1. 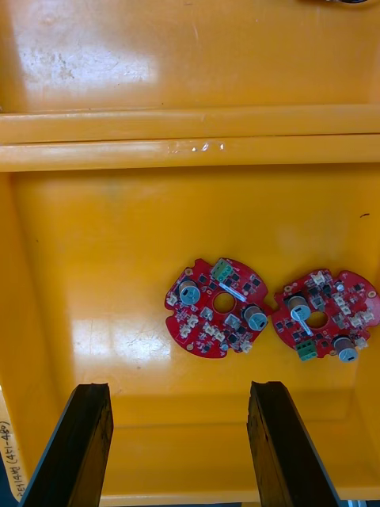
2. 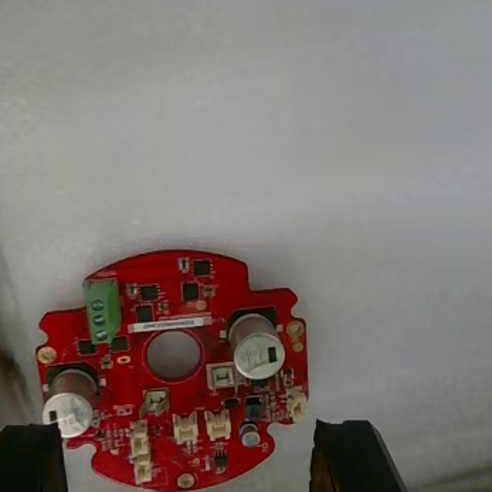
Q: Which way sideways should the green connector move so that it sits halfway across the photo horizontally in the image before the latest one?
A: left
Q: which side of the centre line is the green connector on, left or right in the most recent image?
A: left
